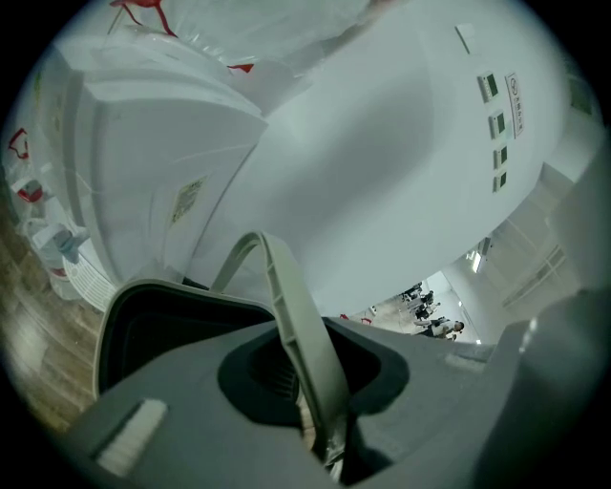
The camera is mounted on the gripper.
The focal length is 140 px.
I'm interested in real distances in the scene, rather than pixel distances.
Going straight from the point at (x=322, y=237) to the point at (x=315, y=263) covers 0.121 m.
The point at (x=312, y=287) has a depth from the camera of 0.629 m.
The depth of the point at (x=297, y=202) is 0.355 m.
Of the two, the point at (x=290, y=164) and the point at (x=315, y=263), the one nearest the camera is the point at (x=290, y=164).
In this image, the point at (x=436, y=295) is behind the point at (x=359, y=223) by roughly 3.531 m.
